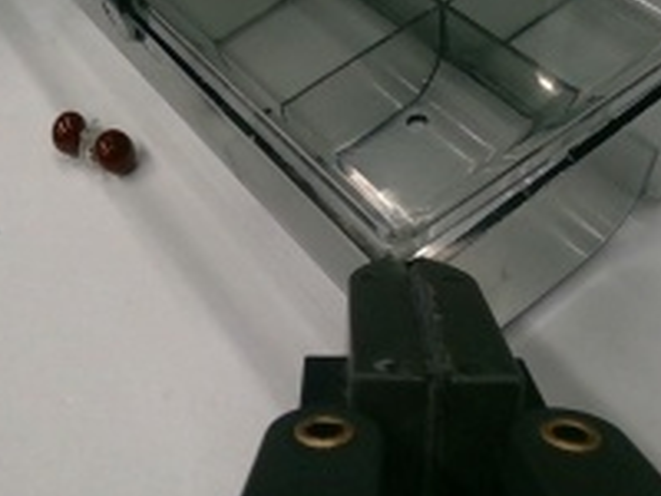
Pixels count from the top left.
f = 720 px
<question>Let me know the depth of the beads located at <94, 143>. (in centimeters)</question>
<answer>About 19.8 cm.</answer>
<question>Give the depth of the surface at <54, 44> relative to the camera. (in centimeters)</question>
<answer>About 22.7 cm.</answer>
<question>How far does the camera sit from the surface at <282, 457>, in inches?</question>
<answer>About 2.6 in.</answer>
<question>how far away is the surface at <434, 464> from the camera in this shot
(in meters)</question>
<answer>About 0.074 m.</answer>
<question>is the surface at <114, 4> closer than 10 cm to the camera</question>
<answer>No.</answer>
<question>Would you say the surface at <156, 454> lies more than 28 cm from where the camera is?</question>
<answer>No.</answer>
